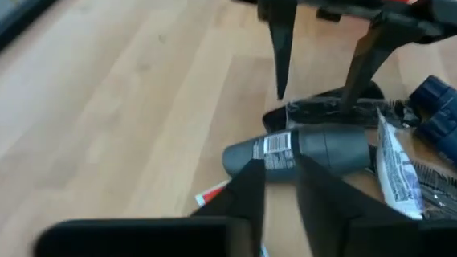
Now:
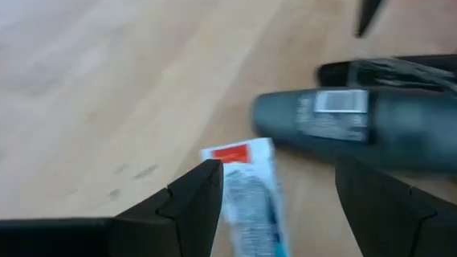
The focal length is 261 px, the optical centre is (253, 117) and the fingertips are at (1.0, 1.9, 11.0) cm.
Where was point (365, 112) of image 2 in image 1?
[290, 148]
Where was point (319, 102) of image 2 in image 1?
[264, 146]
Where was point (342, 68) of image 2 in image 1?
[280, 112]
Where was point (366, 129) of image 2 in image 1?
[294, 158]
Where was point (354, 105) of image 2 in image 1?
[285, 144]
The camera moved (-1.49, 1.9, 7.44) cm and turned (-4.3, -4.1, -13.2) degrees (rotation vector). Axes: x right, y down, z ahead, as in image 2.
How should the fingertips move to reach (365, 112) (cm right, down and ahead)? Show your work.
In image 1: (290, 148)
Lens distortion: small
With the camera's turn undone = (290, 148) rotated by (4.3, 4.1, 13.2) degrees = (303, 138)
Shift in x = 303 - 365 = -62 px
Pixels from centre = 303 - 253 = 50 px
Depth = (focal length * move right - pixels from centre * move ahead) / shift = (261 * (-1.49) - 50 * 7.44) / (-62) = (-388.89 - 372) / (-62) = -760.89 / (-62) = 12.3 cm
Right of the camera = (x - centre x) * depth / focal length = (365 - 253) * 12.3 / 261 = 5.3 cm
Down from the camera = (y - centre y) * depth / focal length = (112 - 117) * 12.3 / 261 = -0.2 cm
From the fingertips = (right, down, depth) - fingertips = (5.3, -0.2, 12.3) - (1.0, 1.9, 11.0) = (4.3, -2.1, 1.3) cm
If I closed now, would that point be between the fingertips? no
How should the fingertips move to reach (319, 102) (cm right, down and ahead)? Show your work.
In image 1: (264, 146)
Lens distortion: small
With the camera's turn undone = (264, 146) rotated by (4.3, 4.1, 13.2) degrees = (278, 130)
Shift in x = 278 - 319 = -41 px
Pixels from centre = 278 - 253 = 25 px
Depth = (focal length * move right - pixels from centre * move ahead) / shift = (261 * (-1.49) - 25 * 7.44) / (-41) = (-388.89 - 186) / (-41) = -574.89 / (-41) = 14.0 cm
Right of the camera = (x - centre x) * depth / focal length = (319 - 253) * 14.0 / 261 = 3.5 cm
Down from the camera = (y - centre y) * depth / focal length = (102 - 117) * 14.0 / 261 = -0.8 cm
From the fingertips = (right, down, depth) - fingertips = (3.5, -0.8, 14.0) - (1.0, 1.9, 11.0) = (2.5, -2.7, 3.0) cm
If I closed now, would that point be between the fingertips? no
